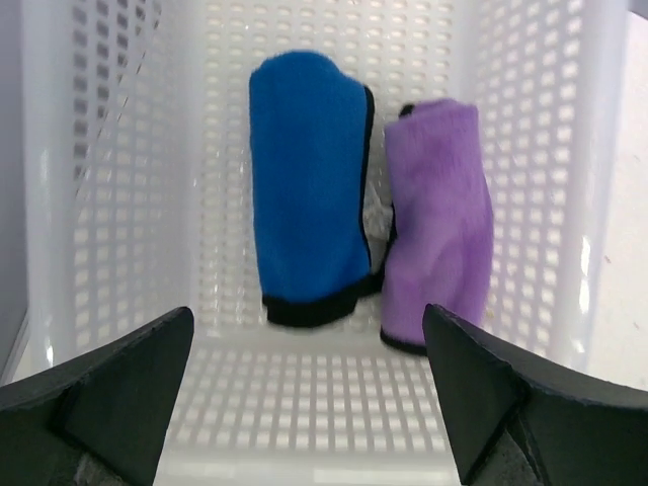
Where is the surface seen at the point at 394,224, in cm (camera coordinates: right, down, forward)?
(3.9, -1.3, 24.2)

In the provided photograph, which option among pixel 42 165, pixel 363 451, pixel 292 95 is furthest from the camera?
pixel 292 95

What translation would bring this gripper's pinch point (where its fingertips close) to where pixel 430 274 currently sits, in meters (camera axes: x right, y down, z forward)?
(0.065, -0.008, 0.076)

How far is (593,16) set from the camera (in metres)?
0.181

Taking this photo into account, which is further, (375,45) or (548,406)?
(375,45)

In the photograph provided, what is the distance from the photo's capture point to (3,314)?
281 millimetres

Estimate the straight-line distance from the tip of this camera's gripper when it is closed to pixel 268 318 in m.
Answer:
0.116

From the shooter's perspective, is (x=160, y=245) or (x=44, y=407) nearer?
(x=44, y=407)

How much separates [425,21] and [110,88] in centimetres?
20.7

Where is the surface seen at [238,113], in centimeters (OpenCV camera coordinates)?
(-6.4, -9.2, 27.2)

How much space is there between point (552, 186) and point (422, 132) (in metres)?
0.071

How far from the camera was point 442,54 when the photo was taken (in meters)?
0.273

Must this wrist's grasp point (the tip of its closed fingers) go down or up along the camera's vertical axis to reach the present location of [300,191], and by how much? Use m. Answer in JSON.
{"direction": "up", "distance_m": 0.056}

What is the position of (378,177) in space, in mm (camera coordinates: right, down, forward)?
(33, -48, 277)

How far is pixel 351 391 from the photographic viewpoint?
242 mm

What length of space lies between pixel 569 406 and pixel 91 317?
21.8cm

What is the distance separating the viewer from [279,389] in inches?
9.41

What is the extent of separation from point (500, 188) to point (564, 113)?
5.0cm

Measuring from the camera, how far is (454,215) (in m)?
0.216

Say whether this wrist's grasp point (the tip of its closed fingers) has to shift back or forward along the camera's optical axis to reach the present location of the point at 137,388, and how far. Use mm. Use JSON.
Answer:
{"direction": "back", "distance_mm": 46}

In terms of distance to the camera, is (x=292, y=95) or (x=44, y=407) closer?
(x=44, y=407)

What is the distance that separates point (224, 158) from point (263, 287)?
96 mm

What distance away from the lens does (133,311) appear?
23.4 centimetres

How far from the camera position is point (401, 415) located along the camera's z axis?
0.225m

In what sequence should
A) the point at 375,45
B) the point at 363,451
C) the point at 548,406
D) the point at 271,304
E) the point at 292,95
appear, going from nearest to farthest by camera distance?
the point at 548,406
the point at 363,451
the point at 292,95
the point at 271,304
the point at 375,45

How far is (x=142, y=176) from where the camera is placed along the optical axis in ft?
0.786

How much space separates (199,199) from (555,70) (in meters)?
0.228
